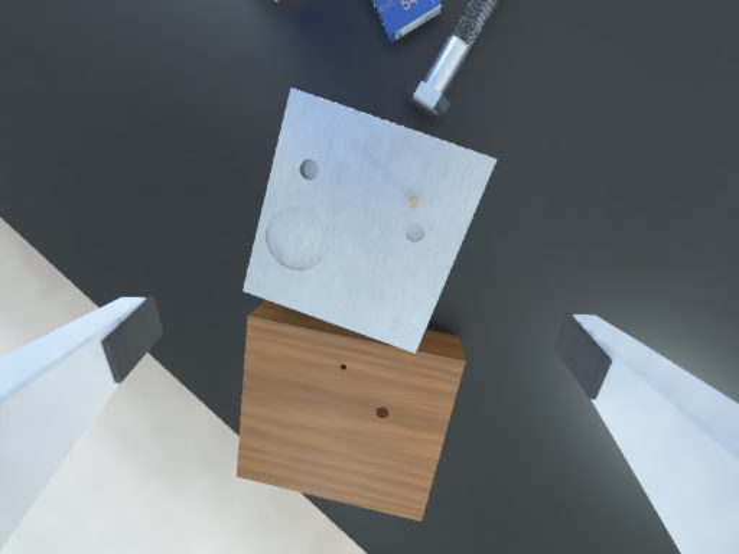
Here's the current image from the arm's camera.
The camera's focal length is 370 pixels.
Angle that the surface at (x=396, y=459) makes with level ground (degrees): 0
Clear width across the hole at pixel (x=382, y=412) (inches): 0.5
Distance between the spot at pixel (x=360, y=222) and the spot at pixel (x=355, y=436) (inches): 8.2
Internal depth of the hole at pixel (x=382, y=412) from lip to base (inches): 0.3
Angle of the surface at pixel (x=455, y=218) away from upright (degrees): 90
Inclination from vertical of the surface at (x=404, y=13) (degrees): 89
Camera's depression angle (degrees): 72
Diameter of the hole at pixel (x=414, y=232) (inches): 0.5
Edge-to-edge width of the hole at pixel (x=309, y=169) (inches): 0.6
